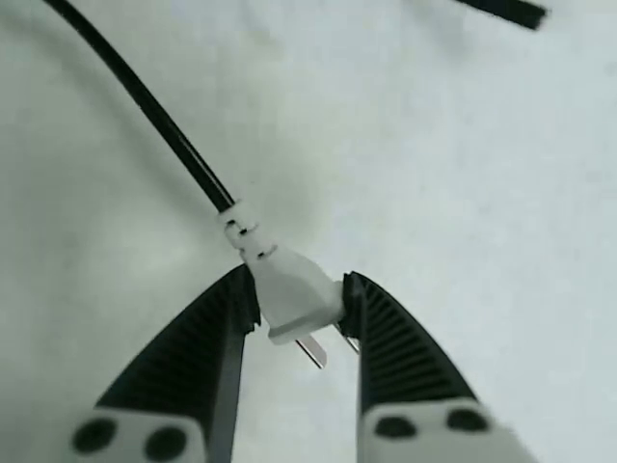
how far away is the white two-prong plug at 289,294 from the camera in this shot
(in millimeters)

123 millimeters

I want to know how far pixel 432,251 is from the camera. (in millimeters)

148 millimeters

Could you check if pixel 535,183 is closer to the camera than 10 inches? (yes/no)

yes

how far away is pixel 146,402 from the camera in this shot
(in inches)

3.3 inches

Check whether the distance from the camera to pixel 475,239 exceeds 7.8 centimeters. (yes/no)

yes

